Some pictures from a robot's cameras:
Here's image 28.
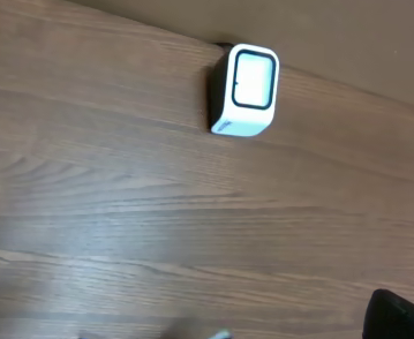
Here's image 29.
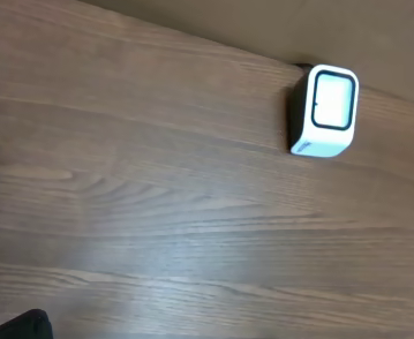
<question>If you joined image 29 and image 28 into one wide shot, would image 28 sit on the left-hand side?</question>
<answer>no</answer>
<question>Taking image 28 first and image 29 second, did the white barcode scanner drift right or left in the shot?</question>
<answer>right</answer>
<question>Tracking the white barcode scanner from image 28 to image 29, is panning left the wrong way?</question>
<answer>yes</answer>
